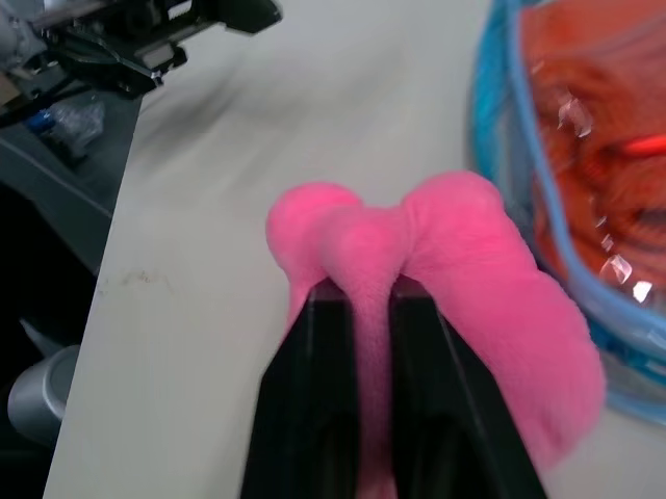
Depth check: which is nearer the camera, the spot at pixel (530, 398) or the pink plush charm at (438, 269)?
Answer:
Looks like the spot at pixel (530, 398).
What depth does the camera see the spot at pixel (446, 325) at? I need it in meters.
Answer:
The spot at pixel (446, 325) sits about 0.075 meters away.
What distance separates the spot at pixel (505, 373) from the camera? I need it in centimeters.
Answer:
Depth: 8.2 centimeters.
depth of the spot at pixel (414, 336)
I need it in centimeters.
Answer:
It's 7.0 centimeters away.
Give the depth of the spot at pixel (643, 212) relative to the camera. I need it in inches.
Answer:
Maybe 5.6 inches.
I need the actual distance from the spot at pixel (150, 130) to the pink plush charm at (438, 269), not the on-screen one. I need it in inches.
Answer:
That's roughly 12.5 inches.
